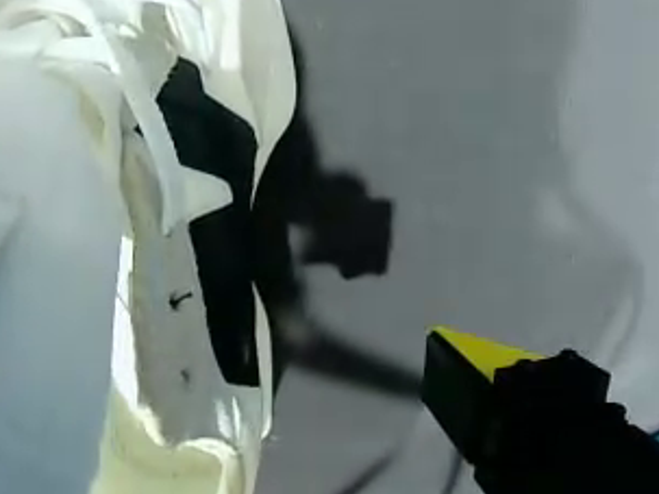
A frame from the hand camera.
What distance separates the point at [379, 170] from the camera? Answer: Roughly 18.1 cm
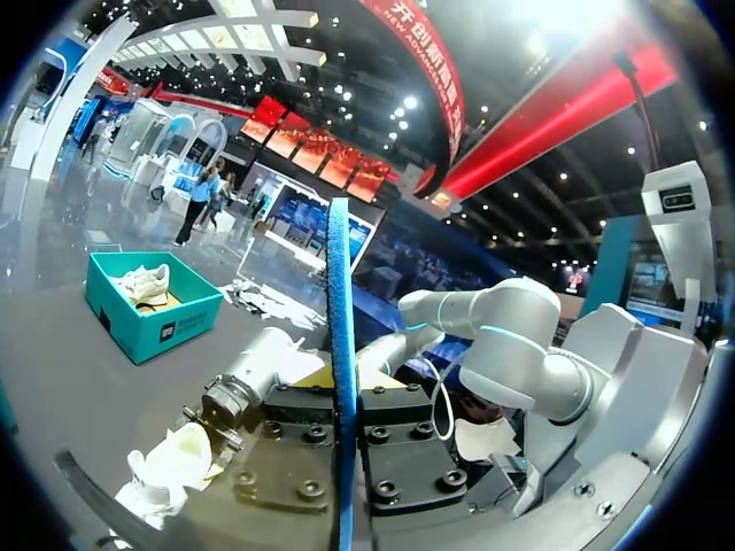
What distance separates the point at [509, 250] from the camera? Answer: Roughly 662.8 cm
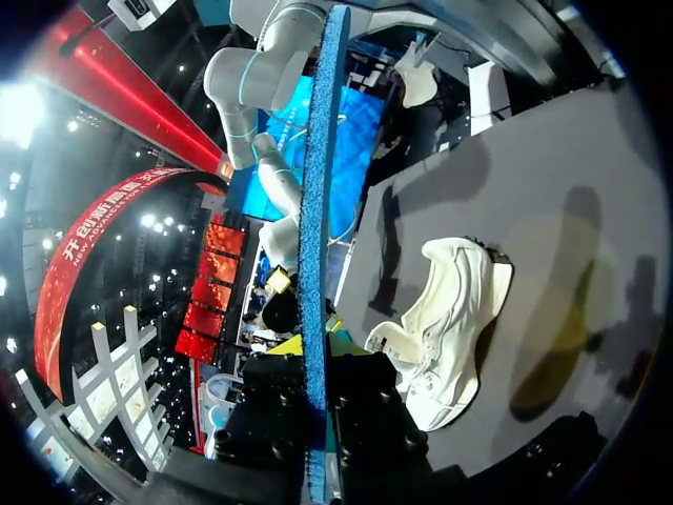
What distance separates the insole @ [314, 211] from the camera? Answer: Roughly 5.9 cm
